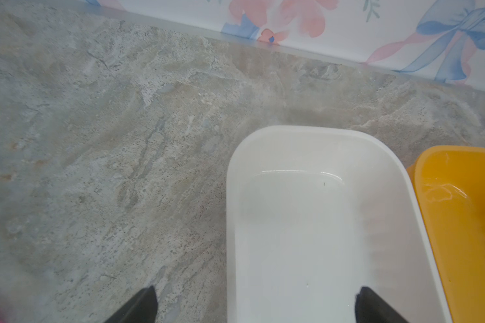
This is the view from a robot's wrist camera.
If a spotlight crossed the photo starting at the left edge, would it light the white tub at 326,233 before or after lighting the centre?
After.

Which image direction, left or right, takes a centred tool toward the white tub at 326,233?
Right.

